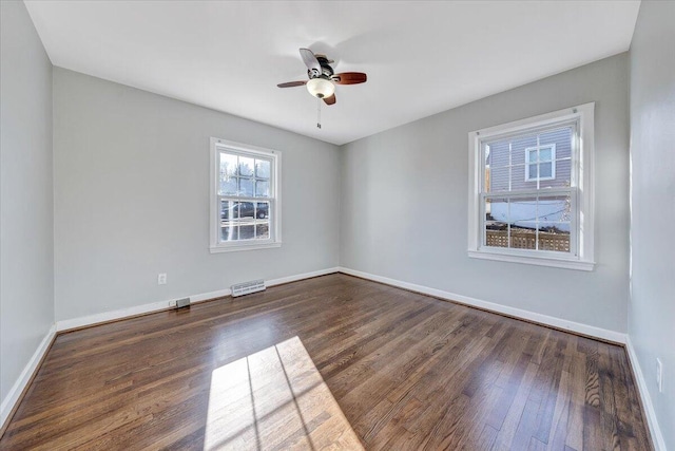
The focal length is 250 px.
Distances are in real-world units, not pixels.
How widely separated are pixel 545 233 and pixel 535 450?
87.6 inches

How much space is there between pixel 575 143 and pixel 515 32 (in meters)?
1.31

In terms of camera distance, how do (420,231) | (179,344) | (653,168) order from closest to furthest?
(653,168), (179,344), (420,231)

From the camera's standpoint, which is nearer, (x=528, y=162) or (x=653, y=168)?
(x=653, y=168)

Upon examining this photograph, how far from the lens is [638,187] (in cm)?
181

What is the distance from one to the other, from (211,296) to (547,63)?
4.67 metres

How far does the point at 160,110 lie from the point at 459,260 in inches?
167

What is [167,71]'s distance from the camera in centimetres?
255

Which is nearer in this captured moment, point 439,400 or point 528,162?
point 439,400

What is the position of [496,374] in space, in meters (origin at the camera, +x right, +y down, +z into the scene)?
(1.19, 1.11, 1.86)

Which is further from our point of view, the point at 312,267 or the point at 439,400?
the point at 312,267

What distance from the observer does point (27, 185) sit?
1841mm

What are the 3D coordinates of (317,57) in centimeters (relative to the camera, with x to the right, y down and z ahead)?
(-18, -154, 228)

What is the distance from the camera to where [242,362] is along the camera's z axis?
2004 millimetres

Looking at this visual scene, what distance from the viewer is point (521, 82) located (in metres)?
2.76

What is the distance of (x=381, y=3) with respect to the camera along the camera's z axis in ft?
5.77

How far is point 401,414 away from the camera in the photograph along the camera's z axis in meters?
1.48

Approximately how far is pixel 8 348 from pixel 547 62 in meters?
4.71

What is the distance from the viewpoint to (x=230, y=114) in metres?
3.60

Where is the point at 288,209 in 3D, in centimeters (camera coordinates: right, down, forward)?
(-86, -28, 435)

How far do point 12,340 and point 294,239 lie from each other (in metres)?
3.20

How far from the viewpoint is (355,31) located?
200 centimetres

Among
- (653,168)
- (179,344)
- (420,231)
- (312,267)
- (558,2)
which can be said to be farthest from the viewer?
(312,267)
